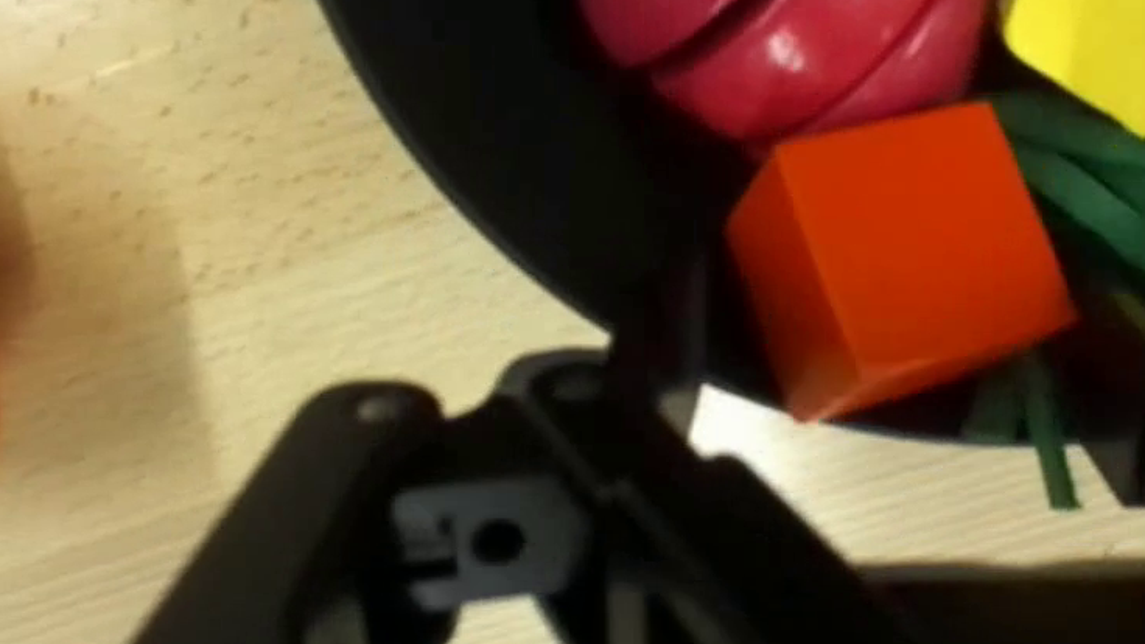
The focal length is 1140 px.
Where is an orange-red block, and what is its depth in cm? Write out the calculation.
Position in the image: (890, 246)
Edges: (752, 301), (1032, 205)
Apparent span = sqrt((1032 - 752)^2 + (301 - 205)^2) = 296 px
True span ≈ 3.9 cm
Depth = focal length * true span / apparent span = 1140 * 3.9 / 296 = 15.0 cm
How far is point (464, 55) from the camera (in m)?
0.15
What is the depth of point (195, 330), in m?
0.23
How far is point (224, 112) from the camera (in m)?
0.21
